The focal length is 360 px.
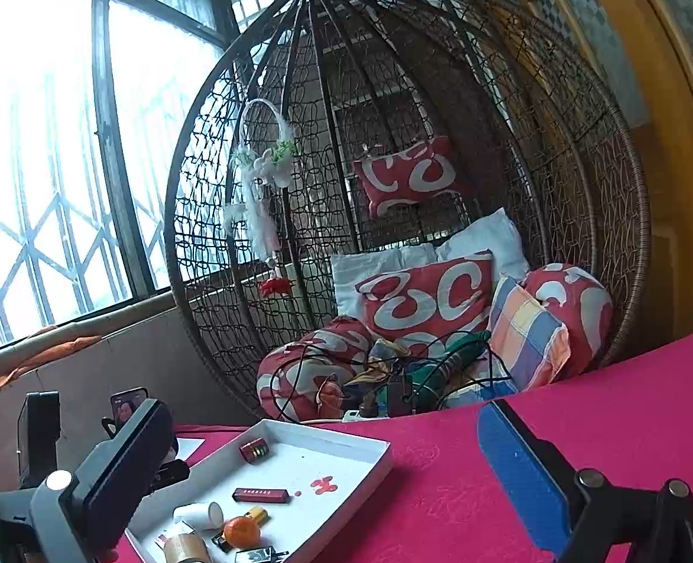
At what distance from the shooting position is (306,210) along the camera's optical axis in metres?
1.107

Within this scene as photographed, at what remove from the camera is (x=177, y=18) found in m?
1.215

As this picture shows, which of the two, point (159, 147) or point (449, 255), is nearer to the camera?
point (449, 255)

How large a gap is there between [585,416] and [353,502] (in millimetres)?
311

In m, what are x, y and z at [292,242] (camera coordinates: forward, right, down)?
(1.069, -0.160, -0.115)

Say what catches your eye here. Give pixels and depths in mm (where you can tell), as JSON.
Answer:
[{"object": "white shallow tray", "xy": [365, 471]}, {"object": "black charger plug", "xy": [259, 560], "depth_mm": 279}, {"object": "wicker hanging chair", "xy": [536, 101]}, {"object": "tape roll", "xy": [188, 560], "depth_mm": 258}]

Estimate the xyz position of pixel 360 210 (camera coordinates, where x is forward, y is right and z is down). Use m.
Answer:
(1.162, 0.046, -0.228)

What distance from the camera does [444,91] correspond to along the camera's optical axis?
3.112 feet

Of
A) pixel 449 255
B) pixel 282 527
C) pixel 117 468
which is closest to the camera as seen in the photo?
pixel 117 468

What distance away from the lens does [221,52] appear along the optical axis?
64.93 inches

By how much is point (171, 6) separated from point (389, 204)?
1454 mm

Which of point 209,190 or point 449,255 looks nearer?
point 209,190

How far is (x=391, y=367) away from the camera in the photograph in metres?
0.823

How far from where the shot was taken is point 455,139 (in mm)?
996

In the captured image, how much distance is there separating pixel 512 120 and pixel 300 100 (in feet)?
2.001

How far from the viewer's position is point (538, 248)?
2.878ft

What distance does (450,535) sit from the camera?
28.4 centimetres

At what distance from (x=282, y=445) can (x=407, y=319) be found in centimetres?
49.5
